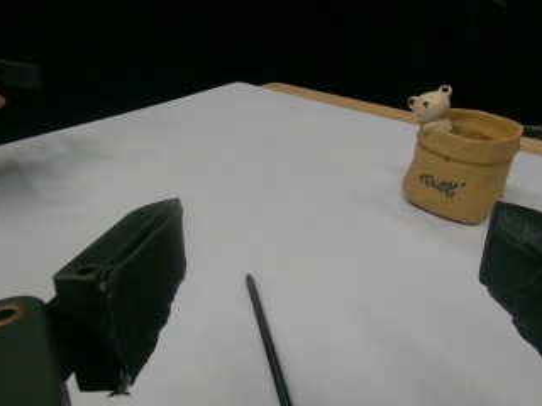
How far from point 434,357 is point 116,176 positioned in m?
0.375

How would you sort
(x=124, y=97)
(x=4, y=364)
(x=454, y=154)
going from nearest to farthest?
(x=4, y=364) → (x=454, y=154) → (x=124, y=97)

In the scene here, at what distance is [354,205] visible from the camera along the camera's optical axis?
0.340 metres

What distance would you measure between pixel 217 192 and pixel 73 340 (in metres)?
0.323

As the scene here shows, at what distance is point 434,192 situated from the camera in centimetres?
30.0

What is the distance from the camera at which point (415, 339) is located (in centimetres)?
21.4

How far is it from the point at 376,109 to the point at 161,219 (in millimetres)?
599

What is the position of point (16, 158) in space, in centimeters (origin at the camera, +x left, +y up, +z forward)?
(33.3, 5.9, 50.2)

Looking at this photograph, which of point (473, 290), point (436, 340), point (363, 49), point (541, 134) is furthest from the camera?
point (541, 134)

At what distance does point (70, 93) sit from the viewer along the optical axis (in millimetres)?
933

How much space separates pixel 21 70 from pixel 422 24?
147.5 cm

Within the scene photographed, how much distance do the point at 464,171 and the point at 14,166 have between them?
515 millimetres

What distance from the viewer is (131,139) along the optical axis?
1.745ft

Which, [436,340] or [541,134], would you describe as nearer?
[436,340]

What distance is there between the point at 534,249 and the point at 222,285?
22.3 cm

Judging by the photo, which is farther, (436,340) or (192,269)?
(192,269)

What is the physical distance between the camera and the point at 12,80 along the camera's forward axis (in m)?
0.422

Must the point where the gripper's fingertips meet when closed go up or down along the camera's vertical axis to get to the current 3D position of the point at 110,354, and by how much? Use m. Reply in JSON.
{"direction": "down", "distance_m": 0.020}

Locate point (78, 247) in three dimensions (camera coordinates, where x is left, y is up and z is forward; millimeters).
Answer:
(162, -38, 322)

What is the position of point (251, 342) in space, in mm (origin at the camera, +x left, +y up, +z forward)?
(11, -85, 225)

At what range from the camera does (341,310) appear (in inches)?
9.40

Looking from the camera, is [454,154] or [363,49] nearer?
[454,154]

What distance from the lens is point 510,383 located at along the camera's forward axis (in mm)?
185

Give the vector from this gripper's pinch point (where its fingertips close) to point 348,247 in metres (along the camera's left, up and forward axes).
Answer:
(-0.045, -0.029, 0.179)

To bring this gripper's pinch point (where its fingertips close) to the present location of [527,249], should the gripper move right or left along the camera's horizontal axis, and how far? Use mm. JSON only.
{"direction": "right", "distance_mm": 36}

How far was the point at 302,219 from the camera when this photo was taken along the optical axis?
1.084 feet

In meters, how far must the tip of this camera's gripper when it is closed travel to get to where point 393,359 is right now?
0.135
